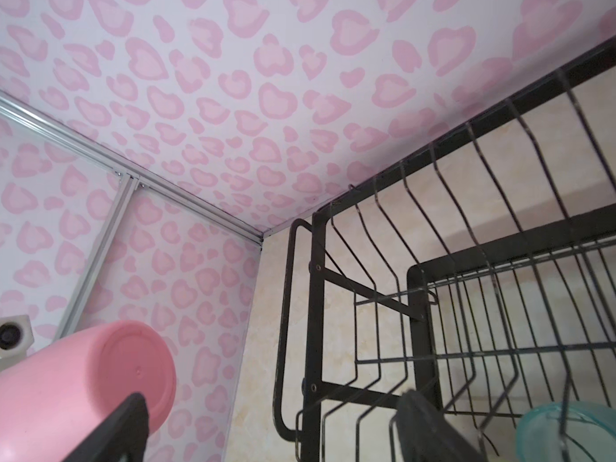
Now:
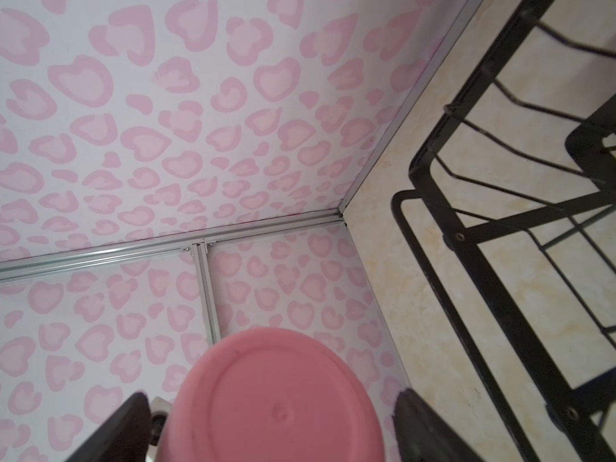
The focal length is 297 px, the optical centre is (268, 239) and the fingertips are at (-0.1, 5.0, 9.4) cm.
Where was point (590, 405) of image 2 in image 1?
[326, 392]
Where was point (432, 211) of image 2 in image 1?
[313, 244]
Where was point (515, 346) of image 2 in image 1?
[307, 341]
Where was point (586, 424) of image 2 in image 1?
[316, 396]
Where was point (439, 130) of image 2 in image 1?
[342, 199]
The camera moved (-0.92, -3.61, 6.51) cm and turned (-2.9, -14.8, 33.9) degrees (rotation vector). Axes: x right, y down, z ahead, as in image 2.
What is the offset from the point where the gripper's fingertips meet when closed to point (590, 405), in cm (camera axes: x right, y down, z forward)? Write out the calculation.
Match in image 1: (326, 392)
Lens distortion: small, but non-square pixels can throw off triangulation
Depth by eye ≈ 14.9 cm
Right of the camera ≈ 16.2 cm
Down from the camera ≈ 7.8 cm
From the fingertips = (right, down, depth) - fingertips = (16.2, 7.8, 14.9) - (-0.1, 5.0, 9.4) = (16.3, 2.8, 5.5) cm
Between the fingers? no
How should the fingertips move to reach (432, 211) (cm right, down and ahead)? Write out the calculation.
Match in image 1: (313, 244)
Lens distortion: small
Without the rotation = (313, 244) rotated by (2.9, 14.8, -33.9) degrees = (382, 178)
Shift in x = 382 - 432 = -50 px
Pixels from centre = 382 - 268 = 114 px
Depth = (focal length · move right - pixels from centre · move ahead) / shift = (297 · (-0.92) - 114 · 6.51) / (-50) = (-273.24 - 742.14) / (-50) = -1015.38 / (-50) = 20.3 cm
Right of the camera = (x - centre x) · depth / focal length = (432 - 268) · 20.3 / 297 = 11.2 cm
Down from the camera = (y - centre y) · depth / focal length = (211 - 239) · 20.3 / 297 = -1.9 cm
From the fingertips = (right, down, depth) - fingertips = (11.2, -1.9, 20.3) - (-0.1, 5.0, 9.4) = (11.3, -6.9, 10.9) cm
Between the fingers? no
